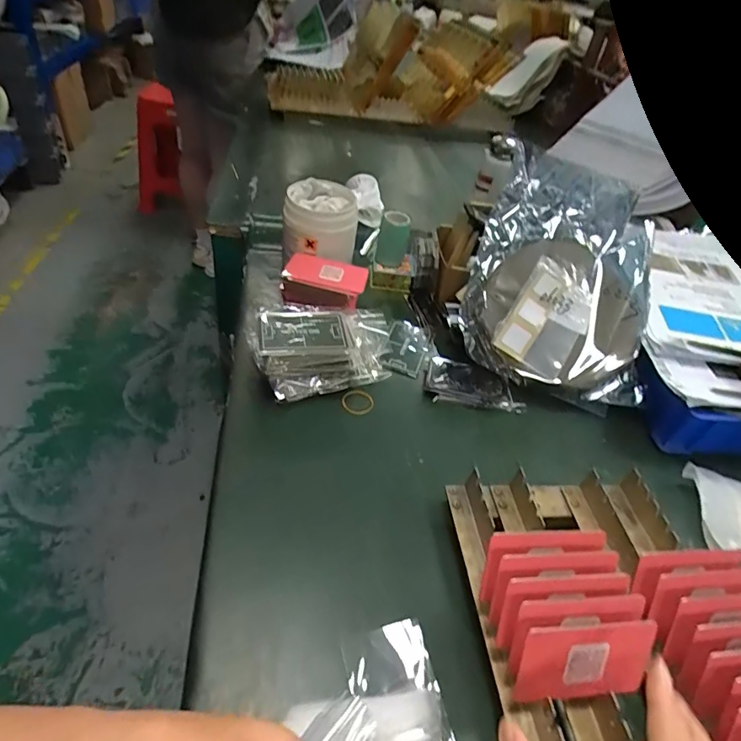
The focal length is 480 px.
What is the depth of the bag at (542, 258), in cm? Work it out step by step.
Endpoints: (557, 157), (557, 396)
Physical size ≈ 27.8 cm
Apparent size = 396 − 157 = 239 px
Depth = focal length × physical size ÷ apparent size = 480 × 27.8 ÷ 239 = 55.8 cm
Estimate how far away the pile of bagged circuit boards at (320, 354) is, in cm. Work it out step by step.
Endpoints: (250, 339), (389, 339)
Physical size ≈ 14.6 cm
Apparent size = 389 − 250 = 139 px
Depth = focal length × physical size ÷ apparent size = 480 × 14.6 ÷ 139 = 50.4 cm
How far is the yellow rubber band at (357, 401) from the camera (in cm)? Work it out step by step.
Endpoints: (341, 403), (374, 403)
Physical size ≈ 3.5 cm
Apparent size = 374 − 341 = 33 px
Depth = focal length × physical size ÷ apparent size = 480 × 3.5 ÷ 33 = 50.9 cm
